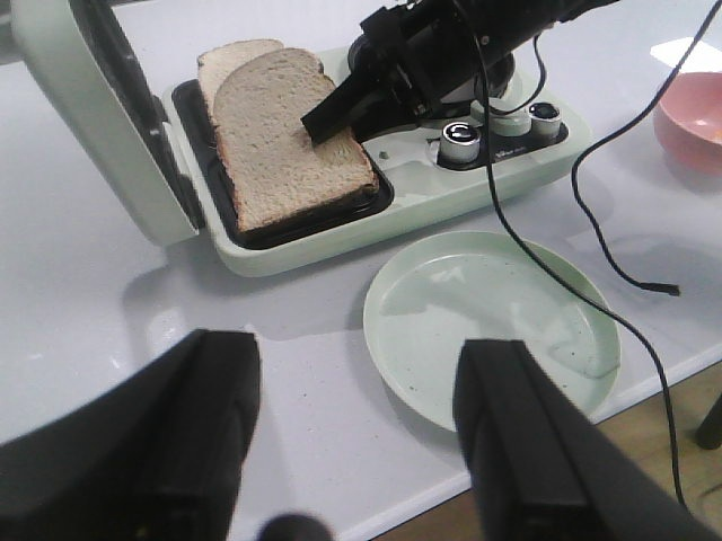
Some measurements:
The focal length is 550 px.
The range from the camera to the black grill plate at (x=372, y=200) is 43.4 cm.
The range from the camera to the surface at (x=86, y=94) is 27.4 cm.
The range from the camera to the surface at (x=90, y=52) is 26.5 cm.
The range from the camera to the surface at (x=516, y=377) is 9.9 cm.
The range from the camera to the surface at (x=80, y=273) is 46.9 cm.
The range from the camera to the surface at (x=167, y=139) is 45.2 cm.
